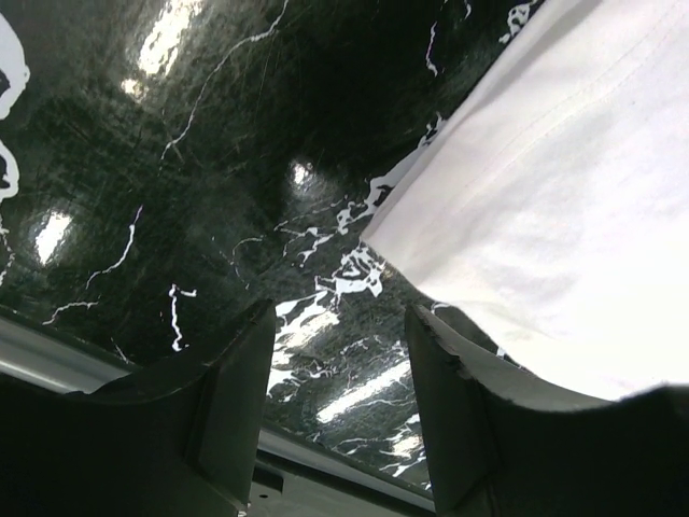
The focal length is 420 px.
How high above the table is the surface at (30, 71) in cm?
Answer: 0.0
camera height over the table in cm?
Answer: 12.8
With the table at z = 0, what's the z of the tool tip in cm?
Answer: 2.7
